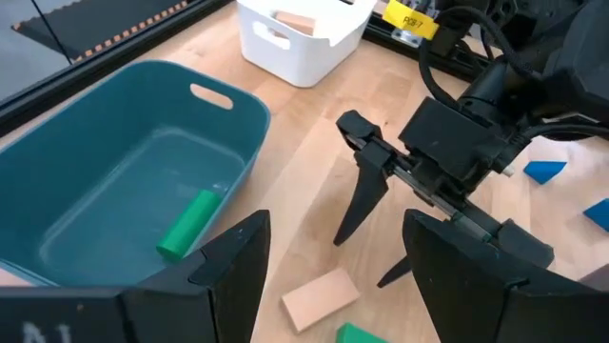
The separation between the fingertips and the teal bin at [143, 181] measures 250 mm.
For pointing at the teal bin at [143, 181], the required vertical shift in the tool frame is down.
